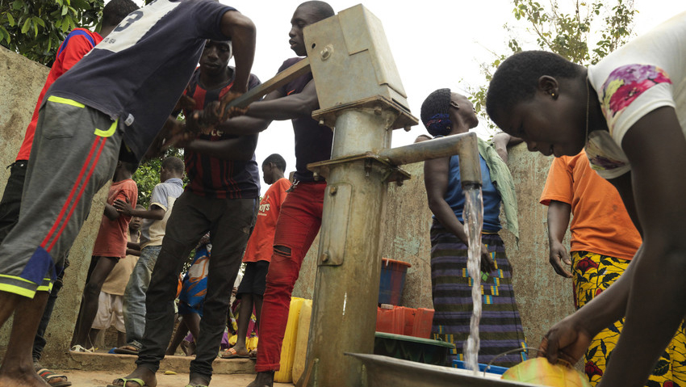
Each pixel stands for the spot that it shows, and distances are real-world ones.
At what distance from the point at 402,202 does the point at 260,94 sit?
2.94 meters

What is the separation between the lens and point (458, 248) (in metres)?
3.31

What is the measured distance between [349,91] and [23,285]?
1444 millimetres

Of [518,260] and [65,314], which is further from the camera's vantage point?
[518,260]

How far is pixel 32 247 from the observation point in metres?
2.10

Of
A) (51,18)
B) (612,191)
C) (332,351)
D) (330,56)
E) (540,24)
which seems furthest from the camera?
(540,24)

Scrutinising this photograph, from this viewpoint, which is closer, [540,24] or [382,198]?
[382,198]

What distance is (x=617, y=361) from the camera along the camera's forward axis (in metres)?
1.26

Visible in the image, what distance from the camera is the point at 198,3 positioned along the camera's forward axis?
8.77 feet

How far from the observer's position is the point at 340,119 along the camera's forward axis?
2.21 m

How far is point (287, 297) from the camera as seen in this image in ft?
10.3

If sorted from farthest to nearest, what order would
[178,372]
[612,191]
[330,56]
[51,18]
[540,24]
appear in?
1. [540,24]
2. [51,18]
3. [178,372]
4. [612,191]
5. [330,56]

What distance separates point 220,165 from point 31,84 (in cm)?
155

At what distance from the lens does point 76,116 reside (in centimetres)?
232

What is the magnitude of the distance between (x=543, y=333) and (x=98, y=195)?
341 cm

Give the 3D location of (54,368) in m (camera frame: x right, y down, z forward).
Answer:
(-1.84, 1.11, 3.49)

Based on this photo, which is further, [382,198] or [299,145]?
[299,145]

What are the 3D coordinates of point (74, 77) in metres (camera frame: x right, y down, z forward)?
(-1.18, -0.51, 2.41)

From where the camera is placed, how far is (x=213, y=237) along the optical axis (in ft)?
11.1

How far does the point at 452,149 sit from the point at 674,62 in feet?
2.30

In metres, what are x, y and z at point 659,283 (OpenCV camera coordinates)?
(0.69, 0.20, 1.20)

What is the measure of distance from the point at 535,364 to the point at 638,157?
606mm

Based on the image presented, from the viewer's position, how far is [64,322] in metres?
3.60
